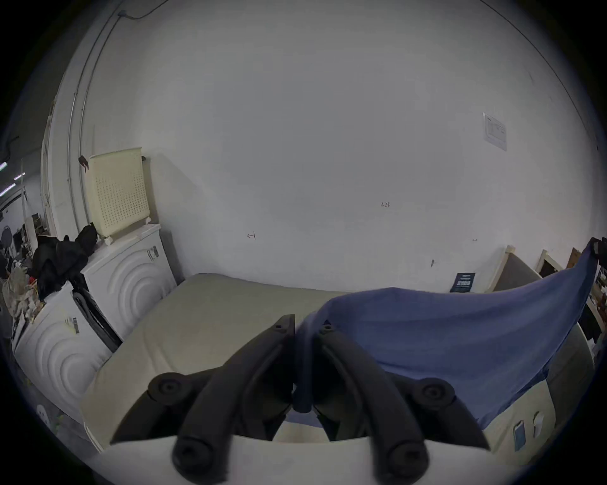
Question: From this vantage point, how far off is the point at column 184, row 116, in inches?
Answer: about 26.4in

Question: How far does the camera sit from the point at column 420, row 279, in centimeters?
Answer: about 86.0cm

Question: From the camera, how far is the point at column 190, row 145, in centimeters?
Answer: about 74.3cm

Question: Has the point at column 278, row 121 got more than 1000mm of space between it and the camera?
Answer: no

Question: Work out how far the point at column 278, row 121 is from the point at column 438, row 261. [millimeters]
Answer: about 1067mm

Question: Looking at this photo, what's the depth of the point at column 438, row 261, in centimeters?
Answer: about 80.1cm

